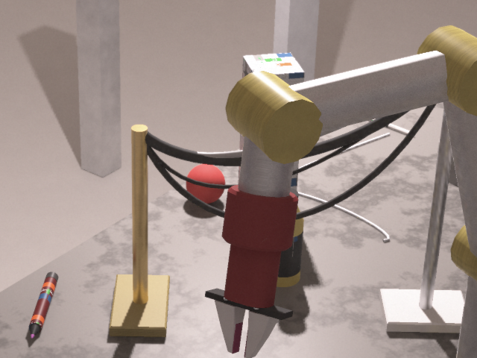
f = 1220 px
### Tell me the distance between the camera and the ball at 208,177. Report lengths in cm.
172 cm

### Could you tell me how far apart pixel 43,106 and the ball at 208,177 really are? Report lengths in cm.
244 cm

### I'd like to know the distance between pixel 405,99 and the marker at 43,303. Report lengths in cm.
59 cm

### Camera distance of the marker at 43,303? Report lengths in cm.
150 cm

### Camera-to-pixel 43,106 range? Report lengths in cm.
407 cm

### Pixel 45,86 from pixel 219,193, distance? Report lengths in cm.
258 cm

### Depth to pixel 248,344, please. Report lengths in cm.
114 cm

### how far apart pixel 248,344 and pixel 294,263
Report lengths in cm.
42 cm

